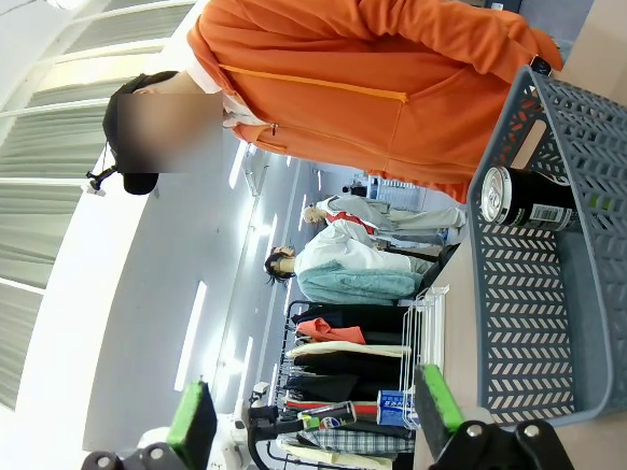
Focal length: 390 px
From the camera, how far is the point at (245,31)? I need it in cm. 58.9 cm
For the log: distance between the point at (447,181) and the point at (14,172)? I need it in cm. 336.7 cm
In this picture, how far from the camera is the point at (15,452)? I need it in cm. 159.0 cm
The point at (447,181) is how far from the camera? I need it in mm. 726 mm
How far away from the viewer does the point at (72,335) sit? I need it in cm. 193.0 cm
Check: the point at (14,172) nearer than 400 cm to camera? Yes
